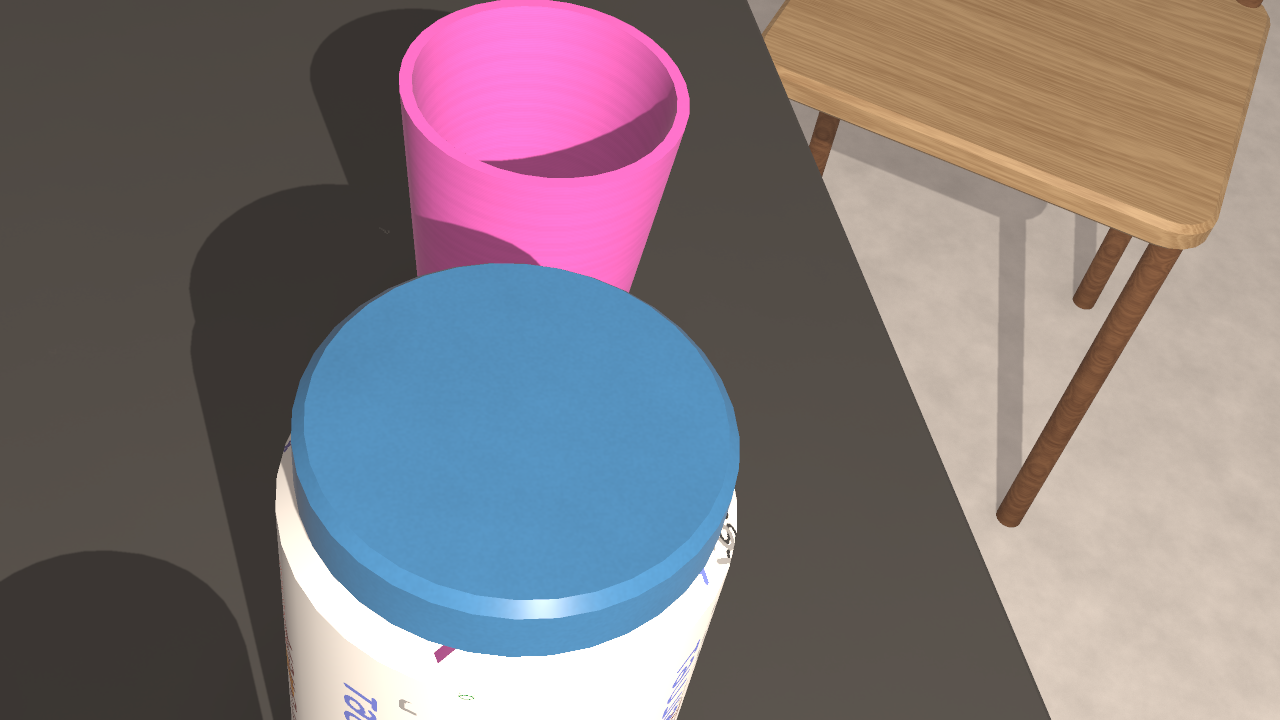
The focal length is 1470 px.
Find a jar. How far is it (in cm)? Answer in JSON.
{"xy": [503, 504], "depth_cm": 22.2}
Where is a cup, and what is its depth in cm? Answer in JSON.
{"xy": [539, 122], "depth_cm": 39.1}
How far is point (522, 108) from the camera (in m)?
0.39
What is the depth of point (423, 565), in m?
0.21
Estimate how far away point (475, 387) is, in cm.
23.6
